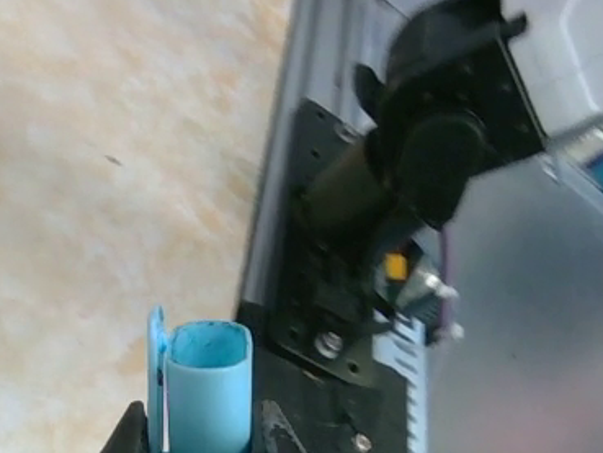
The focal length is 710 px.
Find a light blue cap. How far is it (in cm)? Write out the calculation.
Pixel: (209, 391)
Endpoints: (149, 433), (250, 435)
Size in the image = √((250 - 149)² + (435 - 433)²) = 101 px
Physical size ≈ 1.7 cm
Distance = focal length · physical size / size in the image = 710 · 1.7 / 101 = 12.0 cm
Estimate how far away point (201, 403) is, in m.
0.11
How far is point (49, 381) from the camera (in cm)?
28.4
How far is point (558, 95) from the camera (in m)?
0.30
